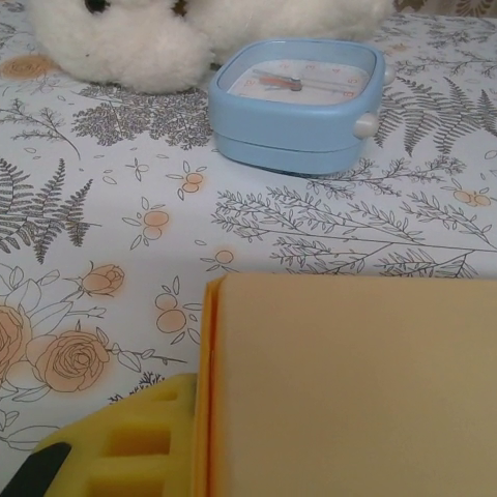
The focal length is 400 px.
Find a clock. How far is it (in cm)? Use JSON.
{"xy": [293, 116], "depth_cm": 19.6}
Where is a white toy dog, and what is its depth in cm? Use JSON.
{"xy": [141, 46], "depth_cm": 25.4}
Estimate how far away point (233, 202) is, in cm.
22.0
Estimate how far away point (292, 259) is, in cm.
19.6
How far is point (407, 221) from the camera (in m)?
0.21
